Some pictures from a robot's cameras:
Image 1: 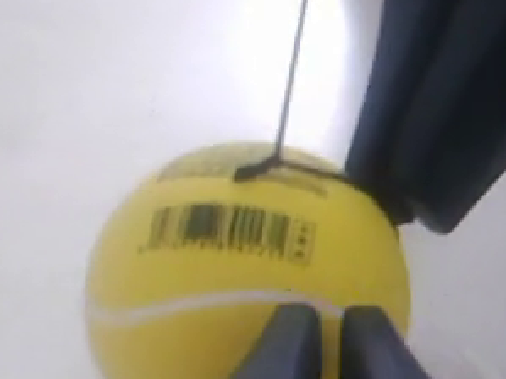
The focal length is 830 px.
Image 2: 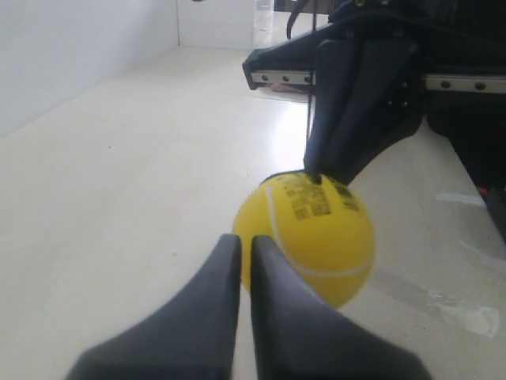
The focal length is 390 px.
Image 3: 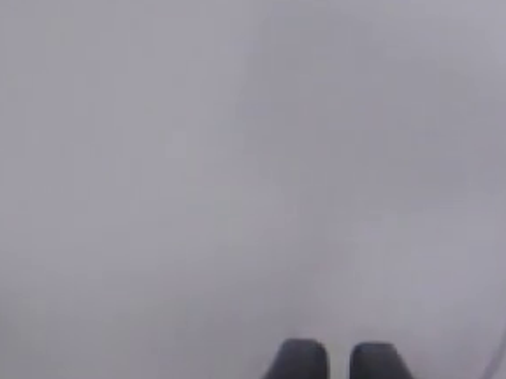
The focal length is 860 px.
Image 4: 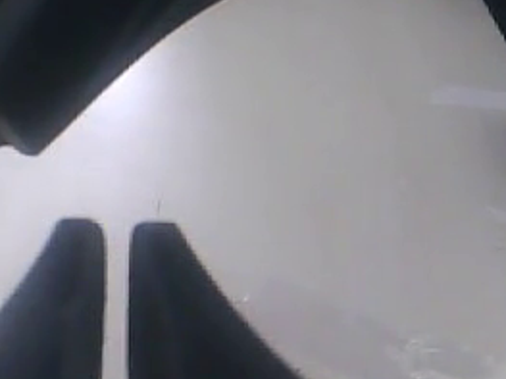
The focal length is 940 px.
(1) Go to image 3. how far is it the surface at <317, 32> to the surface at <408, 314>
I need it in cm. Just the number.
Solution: 29.9
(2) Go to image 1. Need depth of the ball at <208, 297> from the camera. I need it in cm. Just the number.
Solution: 11.7
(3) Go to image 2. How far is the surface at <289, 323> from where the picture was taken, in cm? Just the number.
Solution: 6.8
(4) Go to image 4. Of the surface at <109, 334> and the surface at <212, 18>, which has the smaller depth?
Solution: surface at <109, 334>
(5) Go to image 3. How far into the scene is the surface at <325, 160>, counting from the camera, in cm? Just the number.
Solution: 79.4
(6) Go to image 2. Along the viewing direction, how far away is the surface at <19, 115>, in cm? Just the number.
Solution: 63.2
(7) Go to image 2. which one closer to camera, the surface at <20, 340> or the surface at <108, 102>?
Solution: surface at <20, 340>
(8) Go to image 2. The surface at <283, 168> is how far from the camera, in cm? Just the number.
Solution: 55.3
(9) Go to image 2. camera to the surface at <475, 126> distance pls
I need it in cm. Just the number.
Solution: 61.2
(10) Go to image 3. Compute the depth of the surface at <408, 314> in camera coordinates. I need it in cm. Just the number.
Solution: 86.3
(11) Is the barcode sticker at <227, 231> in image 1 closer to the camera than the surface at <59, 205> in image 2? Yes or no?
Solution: yes
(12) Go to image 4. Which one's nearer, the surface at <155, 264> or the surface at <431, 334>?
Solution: surface at <155, 264>
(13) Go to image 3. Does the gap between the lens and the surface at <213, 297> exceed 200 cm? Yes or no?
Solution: no
